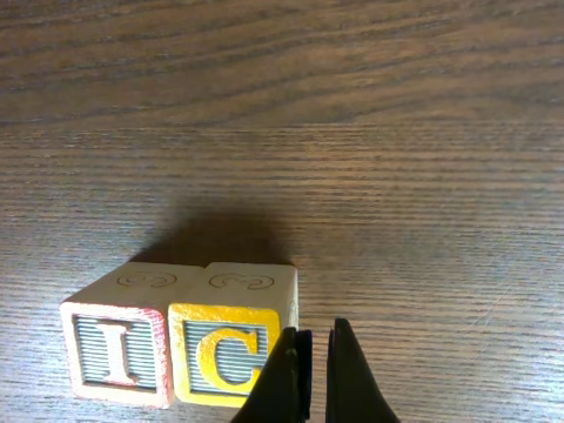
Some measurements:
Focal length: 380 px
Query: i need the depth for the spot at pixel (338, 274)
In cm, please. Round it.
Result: 12 centimetres.
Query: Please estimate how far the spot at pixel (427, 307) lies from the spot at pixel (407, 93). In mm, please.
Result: 65 millimetres.
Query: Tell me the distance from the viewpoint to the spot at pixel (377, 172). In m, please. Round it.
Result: 0.11 metres.
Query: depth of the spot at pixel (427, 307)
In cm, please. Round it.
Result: 12 centimetres.
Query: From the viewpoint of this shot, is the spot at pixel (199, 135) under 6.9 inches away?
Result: Yes.
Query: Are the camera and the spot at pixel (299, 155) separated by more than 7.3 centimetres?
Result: Yes.
